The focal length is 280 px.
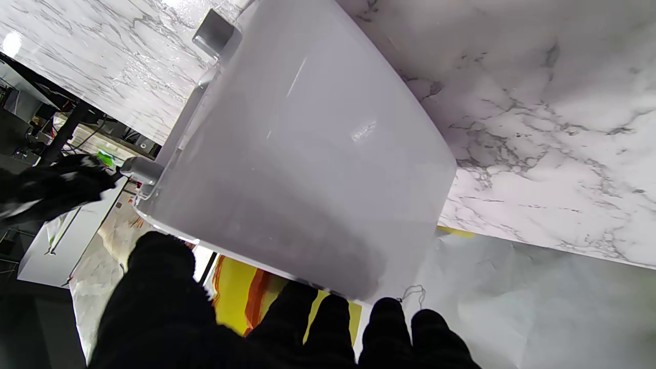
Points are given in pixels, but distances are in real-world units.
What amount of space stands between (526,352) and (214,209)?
2.485ft

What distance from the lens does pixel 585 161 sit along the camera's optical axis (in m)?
0.217

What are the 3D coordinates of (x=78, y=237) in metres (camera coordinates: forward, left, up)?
(3.003, 2.638, -0.449)

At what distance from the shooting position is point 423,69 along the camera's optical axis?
200mm

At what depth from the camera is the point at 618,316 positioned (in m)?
0.534

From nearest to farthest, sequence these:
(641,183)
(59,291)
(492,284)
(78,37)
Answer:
1. (641,183)
2. (78,37)
3. (492,284)
4. (59,291)

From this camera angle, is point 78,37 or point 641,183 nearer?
point 641,183

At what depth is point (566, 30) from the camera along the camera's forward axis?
0.458ft

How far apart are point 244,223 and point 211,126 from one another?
49mm

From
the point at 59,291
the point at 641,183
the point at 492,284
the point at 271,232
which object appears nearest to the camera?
the point at 271,232

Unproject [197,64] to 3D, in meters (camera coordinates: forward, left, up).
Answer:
(0.320, 0.144, 0.151)

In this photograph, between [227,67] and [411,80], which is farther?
[411,80]

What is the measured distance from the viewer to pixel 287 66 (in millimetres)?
143

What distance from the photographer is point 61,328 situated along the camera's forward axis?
10.365 feet

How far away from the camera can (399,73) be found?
21.2 cm

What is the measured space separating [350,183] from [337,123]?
0.035 meters

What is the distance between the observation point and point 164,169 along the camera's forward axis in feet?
0.460

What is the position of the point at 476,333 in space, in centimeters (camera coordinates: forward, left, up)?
(67.1, -37.2, -33.2)

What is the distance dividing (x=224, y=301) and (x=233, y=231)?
8.9 centimetres

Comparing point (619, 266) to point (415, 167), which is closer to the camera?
point (415, 167)

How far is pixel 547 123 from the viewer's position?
0.199 meters

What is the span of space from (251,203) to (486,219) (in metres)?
0.372

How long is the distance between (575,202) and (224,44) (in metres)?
0.341
